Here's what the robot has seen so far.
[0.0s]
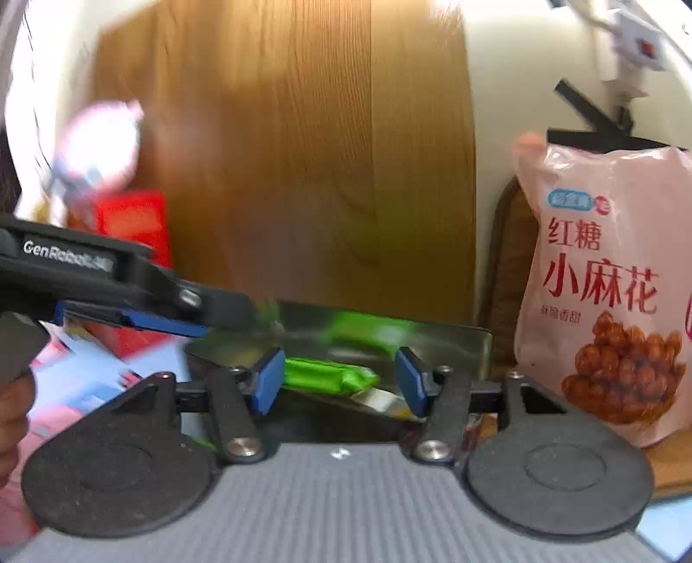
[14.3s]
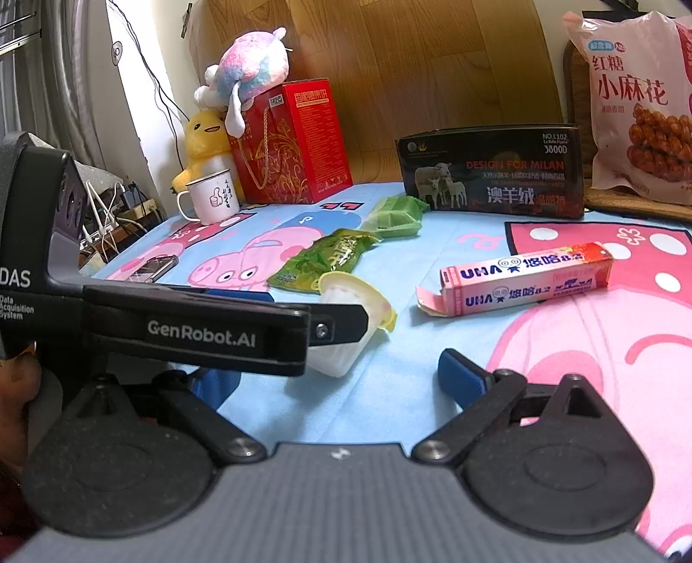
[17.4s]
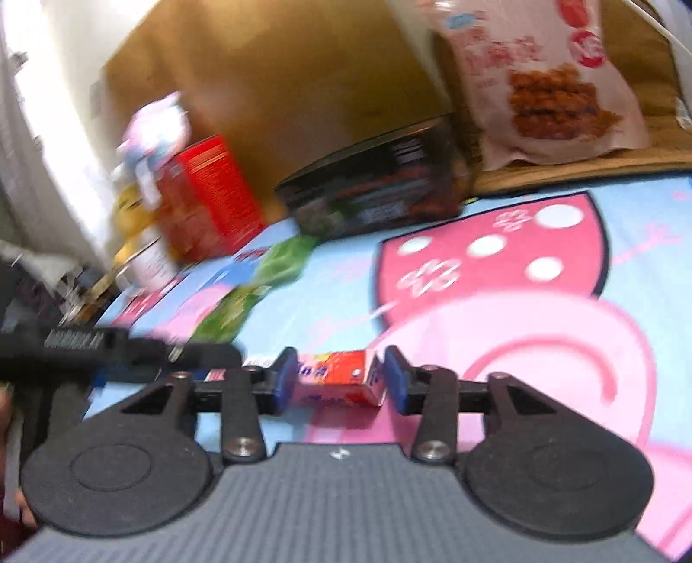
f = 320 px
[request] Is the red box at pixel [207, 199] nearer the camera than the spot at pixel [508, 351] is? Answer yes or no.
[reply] No.
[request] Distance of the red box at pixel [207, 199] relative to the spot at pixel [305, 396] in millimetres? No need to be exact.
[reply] 423 millimetres.
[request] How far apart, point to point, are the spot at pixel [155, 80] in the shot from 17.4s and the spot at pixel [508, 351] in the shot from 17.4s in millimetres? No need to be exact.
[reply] 744 millimetres.
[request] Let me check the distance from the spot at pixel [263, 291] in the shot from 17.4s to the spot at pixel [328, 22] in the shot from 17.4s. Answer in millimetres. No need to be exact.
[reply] 372 millimetres.
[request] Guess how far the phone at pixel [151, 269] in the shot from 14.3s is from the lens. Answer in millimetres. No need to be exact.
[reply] 396 millimetres.
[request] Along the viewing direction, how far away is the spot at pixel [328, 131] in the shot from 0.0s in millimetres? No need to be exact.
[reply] 273 millimetres.
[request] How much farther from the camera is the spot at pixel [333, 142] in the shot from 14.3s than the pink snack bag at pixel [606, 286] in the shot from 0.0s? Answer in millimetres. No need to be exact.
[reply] 333 millimetres.
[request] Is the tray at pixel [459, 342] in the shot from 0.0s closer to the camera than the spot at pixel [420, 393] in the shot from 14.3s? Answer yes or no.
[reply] No.
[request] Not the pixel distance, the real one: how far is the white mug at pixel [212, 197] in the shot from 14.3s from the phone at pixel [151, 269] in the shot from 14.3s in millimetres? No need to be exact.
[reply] 187 millimetres.
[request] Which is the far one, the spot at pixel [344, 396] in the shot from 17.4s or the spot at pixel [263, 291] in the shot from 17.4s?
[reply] The spot at pixel [263, 291] in the shot from 17.4s.
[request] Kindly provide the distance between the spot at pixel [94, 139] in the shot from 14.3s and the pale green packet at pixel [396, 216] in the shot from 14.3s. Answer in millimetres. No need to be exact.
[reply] 1200 millimetres.
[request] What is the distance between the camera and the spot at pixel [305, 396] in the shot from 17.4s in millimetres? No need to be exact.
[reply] 159 millimetres.
